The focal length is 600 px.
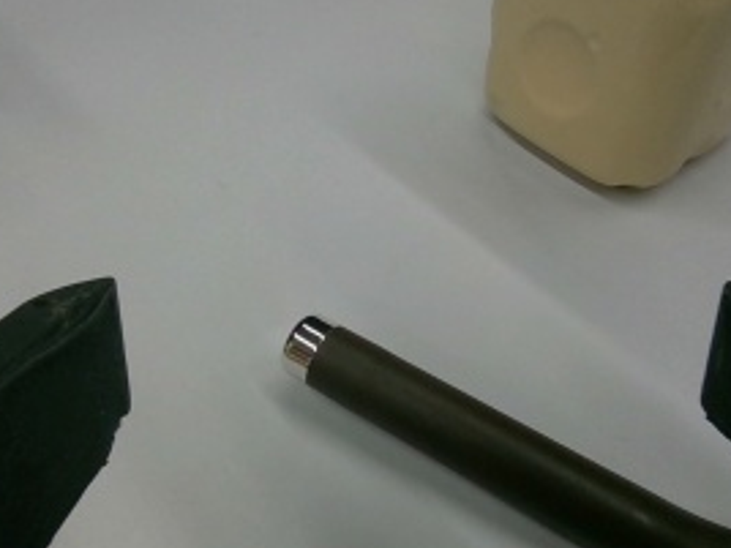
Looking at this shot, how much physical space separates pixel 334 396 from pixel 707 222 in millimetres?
144

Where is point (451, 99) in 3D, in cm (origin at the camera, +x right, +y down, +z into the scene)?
(3.7, -7.6, 25.5)

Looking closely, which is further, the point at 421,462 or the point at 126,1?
the point at 126,1

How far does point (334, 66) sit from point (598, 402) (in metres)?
0.19

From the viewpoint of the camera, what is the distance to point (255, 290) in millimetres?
197

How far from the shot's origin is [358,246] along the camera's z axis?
206 mm

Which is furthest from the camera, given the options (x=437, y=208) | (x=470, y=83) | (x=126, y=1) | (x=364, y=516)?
(x=126, y=1)

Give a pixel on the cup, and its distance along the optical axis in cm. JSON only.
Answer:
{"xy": [645, 44], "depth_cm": 16.6}

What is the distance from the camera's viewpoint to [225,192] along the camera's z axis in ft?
0.75

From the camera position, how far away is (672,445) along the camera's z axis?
0.16 meters

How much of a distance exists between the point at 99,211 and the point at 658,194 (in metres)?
0.21

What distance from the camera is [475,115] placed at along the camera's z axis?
247 mm

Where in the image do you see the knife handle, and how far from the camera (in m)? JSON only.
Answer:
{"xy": [467, 445], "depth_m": 0.144}

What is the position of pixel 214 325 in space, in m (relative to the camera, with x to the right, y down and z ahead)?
(-0.048, 0.016, 0.189)

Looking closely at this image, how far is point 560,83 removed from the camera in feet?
0.65

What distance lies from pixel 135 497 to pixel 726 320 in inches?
5.65

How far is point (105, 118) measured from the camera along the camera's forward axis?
10.25 inches

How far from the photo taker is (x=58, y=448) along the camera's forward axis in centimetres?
6.9
